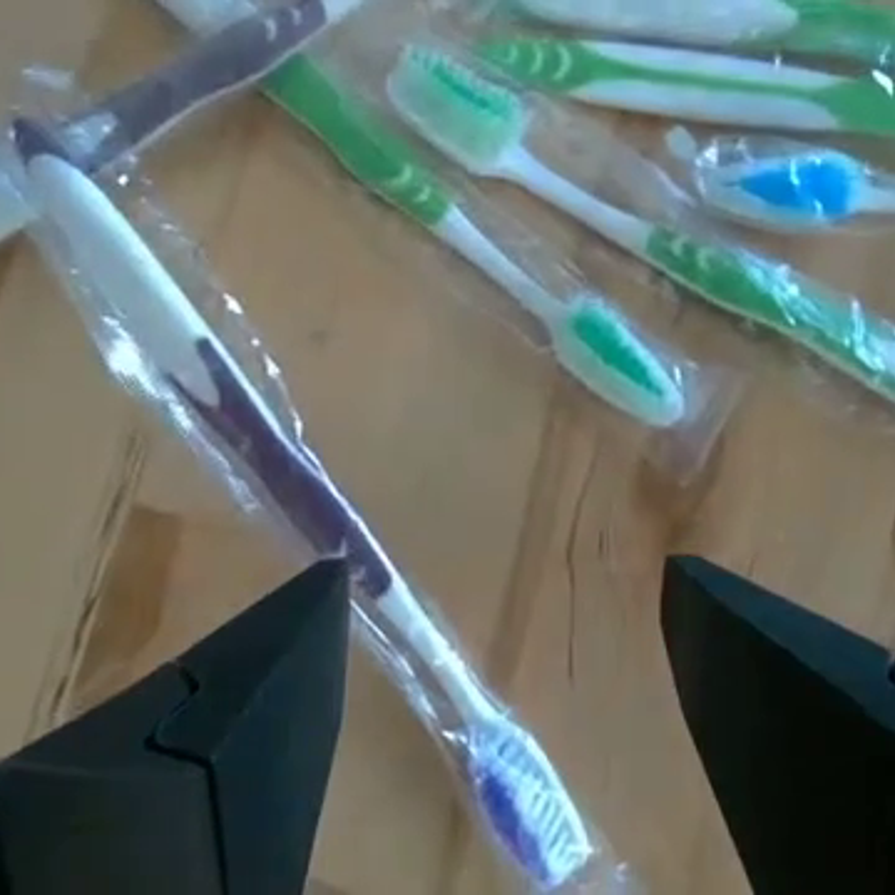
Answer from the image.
With x increasing rightward, is the step dx from the image centre to the green toothbrush at (602, 351) positive?
a: no
b: yes
Answer: b
For the blue toothbrush at (806, 187) to stay on its side of the gripper but get farther away, must it move right or left in the camera's view?
a: left
b: right
Answer: b
Would pushing the green toothbrush at (602, 351) to the left, as seen from the camera, move it toward the blue toothbrush at (806, 187)?
a: yes
b: no
Answer: b
